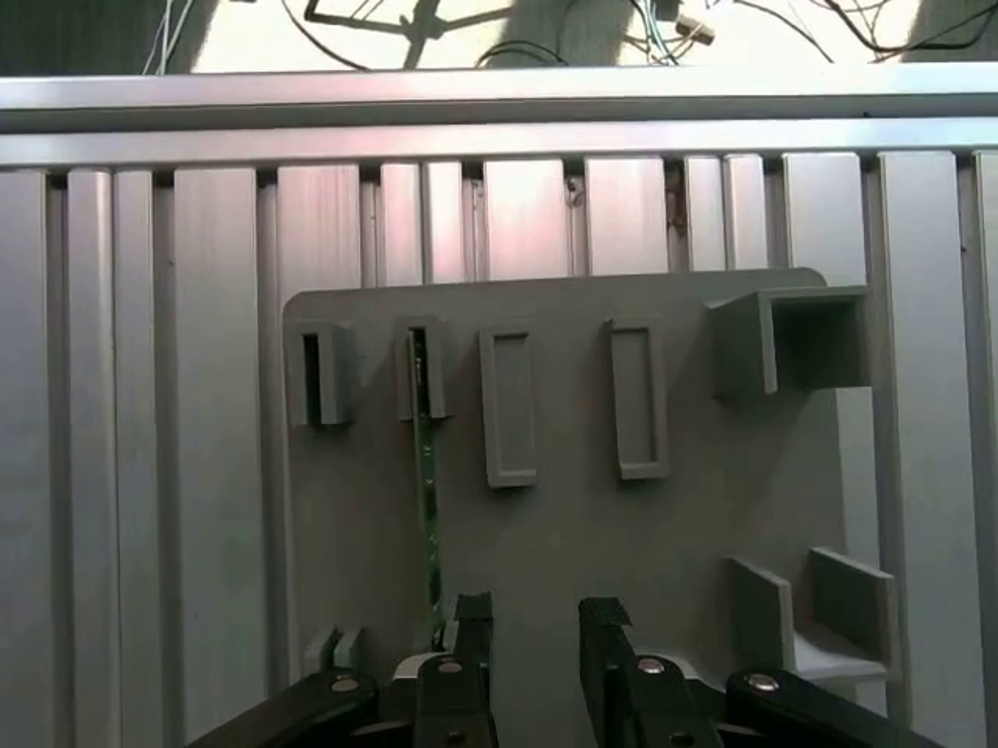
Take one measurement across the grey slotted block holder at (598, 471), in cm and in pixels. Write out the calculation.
True size ≈ 20.5 cm
Edges: (295, 525), (841, 500)
Apparent size = √((841 - 295)² + (525 - 500)²) = 547 px
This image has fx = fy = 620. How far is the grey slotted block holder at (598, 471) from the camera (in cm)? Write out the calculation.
Depth = focal length × true size / apparent size = 620 × 20.5 / 547 = 23.2 cm
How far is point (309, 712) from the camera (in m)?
0.098
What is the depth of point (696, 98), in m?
0.243
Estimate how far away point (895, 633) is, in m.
0.193
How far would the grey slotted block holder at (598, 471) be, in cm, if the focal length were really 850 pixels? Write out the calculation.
Depth = focal length × true size / apparent size = 850 × 20.5 / 547 = 31.9 cm
